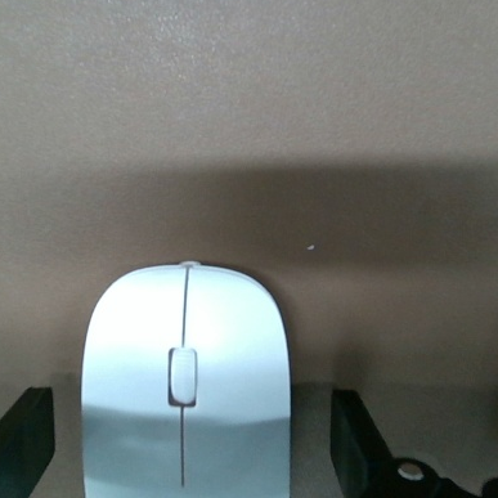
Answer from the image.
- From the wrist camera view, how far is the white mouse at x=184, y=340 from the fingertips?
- 1.6 in
